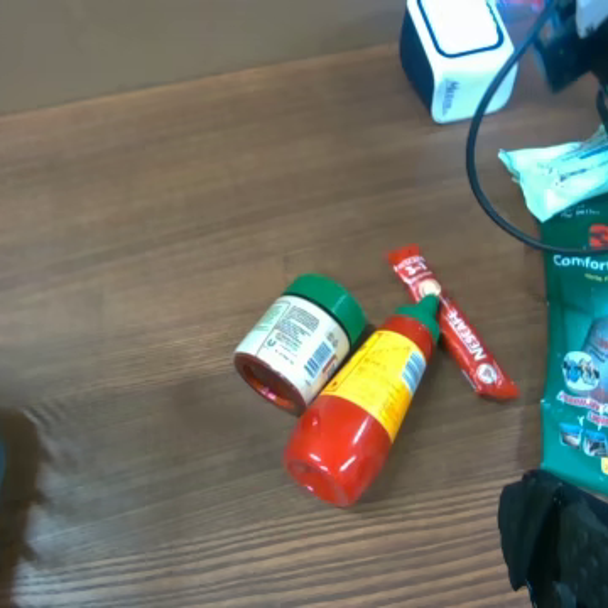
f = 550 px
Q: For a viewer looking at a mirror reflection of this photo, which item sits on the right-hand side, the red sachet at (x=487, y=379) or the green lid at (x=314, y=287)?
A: the green lid
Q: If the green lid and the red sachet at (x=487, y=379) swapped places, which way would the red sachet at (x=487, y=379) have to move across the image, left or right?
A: left
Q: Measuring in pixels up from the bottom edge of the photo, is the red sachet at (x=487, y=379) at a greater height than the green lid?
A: no
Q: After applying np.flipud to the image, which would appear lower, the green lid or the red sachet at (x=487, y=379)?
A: the green lid
